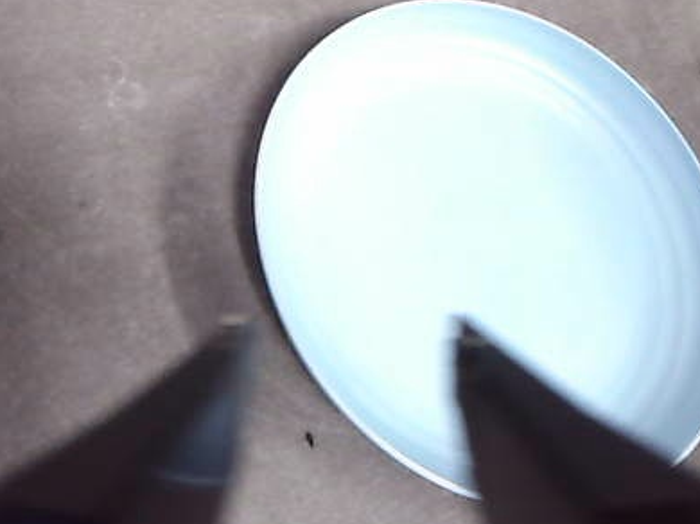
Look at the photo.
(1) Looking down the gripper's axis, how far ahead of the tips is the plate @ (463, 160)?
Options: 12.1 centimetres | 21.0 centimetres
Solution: 21.0 centimetres
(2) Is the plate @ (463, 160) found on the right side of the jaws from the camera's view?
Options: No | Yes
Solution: Yes
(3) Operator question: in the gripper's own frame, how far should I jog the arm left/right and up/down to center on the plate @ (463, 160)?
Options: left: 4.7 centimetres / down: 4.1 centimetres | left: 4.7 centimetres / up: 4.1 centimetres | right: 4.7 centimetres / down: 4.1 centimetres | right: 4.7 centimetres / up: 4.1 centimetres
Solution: right: 4.7 centimetres / down: 4.1 centimetres
